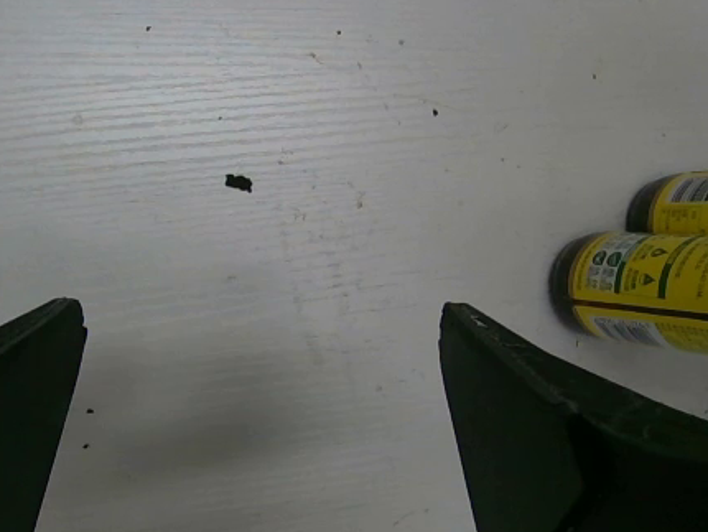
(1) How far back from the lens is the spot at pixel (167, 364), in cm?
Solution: ~23.4cm
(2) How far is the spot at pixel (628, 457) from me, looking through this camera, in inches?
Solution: ~2.9in
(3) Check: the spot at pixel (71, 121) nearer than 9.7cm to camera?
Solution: No
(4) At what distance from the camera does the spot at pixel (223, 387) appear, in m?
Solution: ~0.241m
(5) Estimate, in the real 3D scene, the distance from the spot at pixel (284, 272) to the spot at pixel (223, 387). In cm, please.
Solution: ~4.9cm
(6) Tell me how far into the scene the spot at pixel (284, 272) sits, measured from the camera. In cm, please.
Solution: ~24.7cm
